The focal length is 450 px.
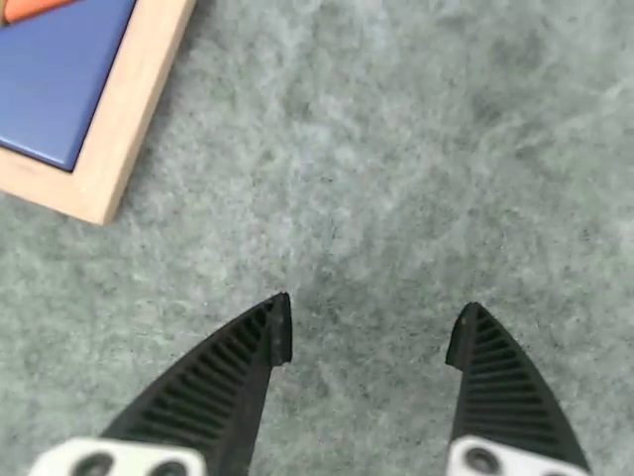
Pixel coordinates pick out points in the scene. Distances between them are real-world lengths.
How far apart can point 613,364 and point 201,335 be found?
0.138 metres

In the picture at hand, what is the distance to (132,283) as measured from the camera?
12.5 centimetres

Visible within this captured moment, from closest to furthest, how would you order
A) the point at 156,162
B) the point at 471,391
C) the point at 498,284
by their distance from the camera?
the point at 471,391, the point at 156,162, the point at 498,284

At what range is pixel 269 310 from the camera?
11.6 cm

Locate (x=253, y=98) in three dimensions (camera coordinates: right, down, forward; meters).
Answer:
(-0.020, -0.038, 0.123)

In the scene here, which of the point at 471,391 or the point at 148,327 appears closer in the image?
the point at 471,391

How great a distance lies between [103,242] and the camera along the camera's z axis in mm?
123

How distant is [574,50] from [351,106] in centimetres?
7.0

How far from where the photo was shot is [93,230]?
0.399 ft

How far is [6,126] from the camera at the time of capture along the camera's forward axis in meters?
0.106

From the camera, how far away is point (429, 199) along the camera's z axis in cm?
13.4

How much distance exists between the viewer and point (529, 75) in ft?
0.439

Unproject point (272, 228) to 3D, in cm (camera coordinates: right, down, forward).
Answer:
(-1.6, -0.3, 12.9)

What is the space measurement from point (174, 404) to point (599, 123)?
0.468ft

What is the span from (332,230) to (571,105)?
0.082 metres

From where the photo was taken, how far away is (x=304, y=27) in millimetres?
122

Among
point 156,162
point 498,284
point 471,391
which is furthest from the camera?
point 498,284

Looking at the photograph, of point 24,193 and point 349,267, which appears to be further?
point 349,267

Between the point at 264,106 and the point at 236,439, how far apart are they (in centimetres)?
8.4

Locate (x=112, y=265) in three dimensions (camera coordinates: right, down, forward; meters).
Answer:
(-0.059, 0.007, 0.124)

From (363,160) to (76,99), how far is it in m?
0.075

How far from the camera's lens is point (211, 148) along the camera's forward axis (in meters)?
0.123
